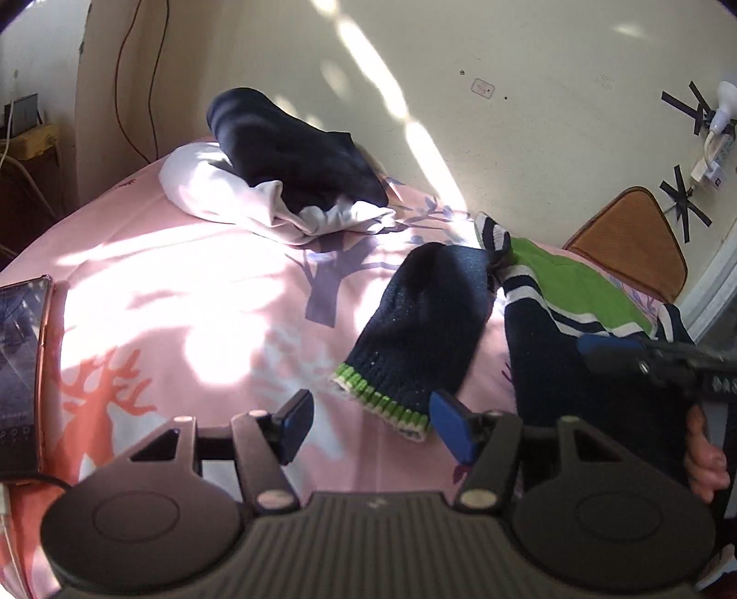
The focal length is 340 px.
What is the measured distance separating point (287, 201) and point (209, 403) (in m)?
0.20

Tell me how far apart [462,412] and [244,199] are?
0.743ft

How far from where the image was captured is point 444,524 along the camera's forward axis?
52 mm

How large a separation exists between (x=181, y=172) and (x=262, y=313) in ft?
0.58

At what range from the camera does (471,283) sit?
0.31 meters

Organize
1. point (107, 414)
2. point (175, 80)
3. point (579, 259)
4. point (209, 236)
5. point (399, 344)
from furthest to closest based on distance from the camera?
point (579, 259)
point (175, 80)
point (209, 236)
point (399, 344)
point (107, 414)

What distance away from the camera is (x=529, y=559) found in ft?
0.14

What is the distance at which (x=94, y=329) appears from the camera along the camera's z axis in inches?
6.85

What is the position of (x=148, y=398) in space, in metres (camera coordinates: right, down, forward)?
(-0.130, 0.046, 0.160)

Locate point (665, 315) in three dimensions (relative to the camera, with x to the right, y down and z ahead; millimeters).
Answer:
(479, -3, 420)

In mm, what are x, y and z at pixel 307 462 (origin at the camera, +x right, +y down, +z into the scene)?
(-37, 78, 170)

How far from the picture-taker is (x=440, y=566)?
1.68 inches

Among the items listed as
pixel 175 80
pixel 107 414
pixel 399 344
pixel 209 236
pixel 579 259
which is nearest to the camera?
pixel 107 414

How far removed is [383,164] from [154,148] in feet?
1.38

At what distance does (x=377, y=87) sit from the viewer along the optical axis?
1.423 feet

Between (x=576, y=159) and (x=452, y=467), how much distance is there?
552 mm

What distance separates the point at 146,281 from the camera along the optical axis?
0.22 m

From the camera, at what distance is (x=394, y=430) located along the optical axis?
0.20 meters

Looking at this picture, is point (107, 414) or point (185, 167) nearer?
point (107, 414)

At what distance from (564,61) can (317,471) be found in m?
0.62

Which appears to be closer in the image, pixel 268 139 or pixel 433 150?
pixel 268 139

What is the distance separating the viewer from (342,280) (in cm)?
29.7

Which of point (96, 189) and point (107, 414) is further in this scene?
point (96, 189)
